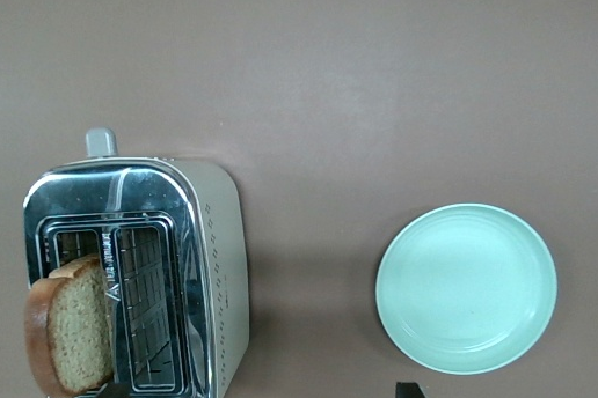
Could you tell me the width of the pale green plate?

Approximately 19.9 centimetres.

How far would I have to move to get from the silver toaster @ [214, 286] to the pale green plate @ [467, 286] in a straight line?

Approximately 30.0 centimetres.

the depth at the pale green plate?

Approximately 51.6 centimetres.

